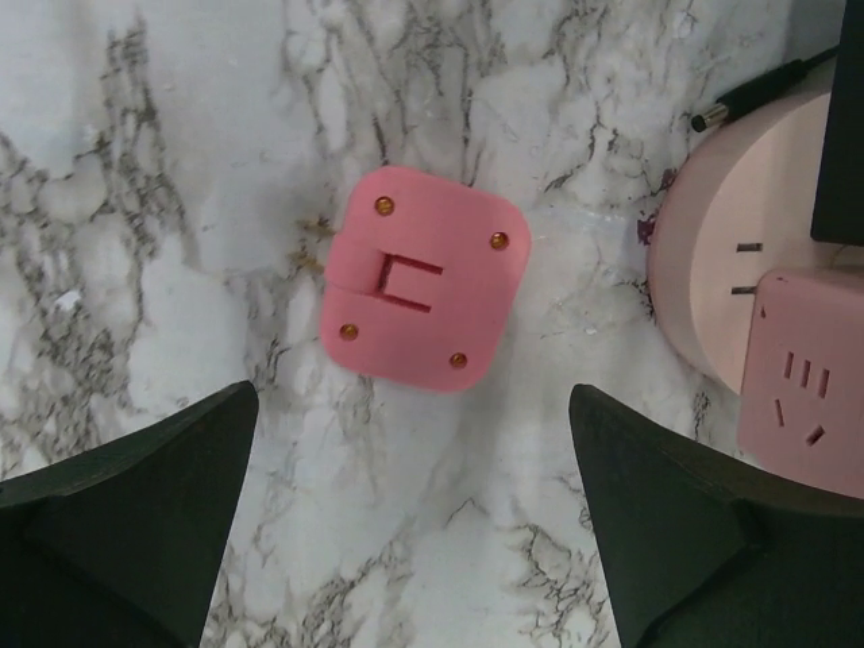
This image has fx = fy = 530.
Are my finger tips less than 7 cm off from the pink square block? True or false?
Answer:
True
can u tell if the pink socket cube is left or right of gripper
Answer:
Right
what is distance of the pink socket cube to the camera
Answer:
13 cm
